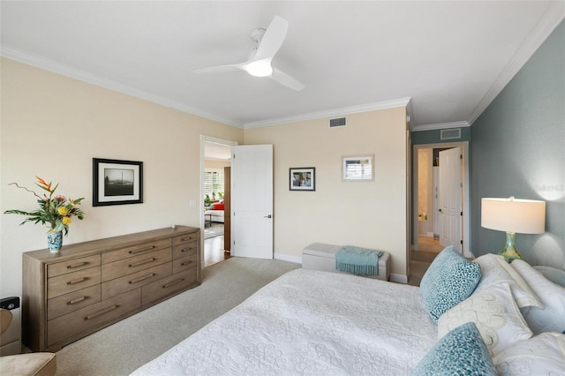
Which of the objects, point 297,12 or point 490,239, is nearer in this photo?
point 297,12

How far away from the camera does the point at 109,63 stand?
245 centimetres

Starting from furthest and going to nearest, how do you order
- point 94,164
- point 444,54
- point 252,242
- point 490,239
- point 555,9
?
1. point 252,242
2. point 490,239
3. point 94,164
4. point 444,54
5. point 555,9

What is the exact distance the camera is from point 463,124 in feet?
15.5

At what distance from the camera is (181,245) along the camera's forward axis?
3.16 meters

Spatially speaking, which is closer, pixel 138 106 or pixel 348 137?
pixel 138 106

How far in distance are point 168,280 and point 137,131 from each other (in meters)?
1.98

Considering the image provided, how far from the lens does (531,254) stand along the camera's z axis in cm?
216

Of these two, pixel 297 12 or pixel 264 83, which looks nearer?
pixel 297 12

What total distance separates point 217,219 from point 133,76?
6.53 meters

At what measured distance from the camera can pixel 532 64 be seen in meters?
2.09

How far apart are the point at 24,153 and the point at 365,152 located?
4095mm

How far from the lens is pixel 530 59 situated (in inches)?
84.1

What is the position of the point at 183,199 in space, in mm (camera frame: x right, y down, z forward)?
(-1572, 189, 3740)

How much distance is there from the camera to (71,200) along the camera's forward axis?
2.34 meters

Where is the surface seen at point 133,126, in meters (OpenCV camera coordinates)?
(-1.96, -0.81, 3.11)

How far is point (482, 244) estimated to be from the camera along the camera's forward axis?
3.92 meters

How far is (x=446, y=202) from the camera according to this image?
5488 mm

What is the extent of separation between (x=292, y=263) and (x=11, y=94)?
4.11m

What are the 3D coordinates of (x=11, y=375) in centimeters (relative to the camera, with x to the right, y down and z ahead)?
(-149, 103, 130)

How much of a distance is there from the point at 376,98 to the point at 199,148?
114 inches

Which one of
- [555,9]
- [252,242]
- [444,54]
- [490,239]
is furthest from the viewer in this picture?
[252,242]

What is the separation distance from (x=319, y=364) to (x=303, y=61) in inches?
97.3
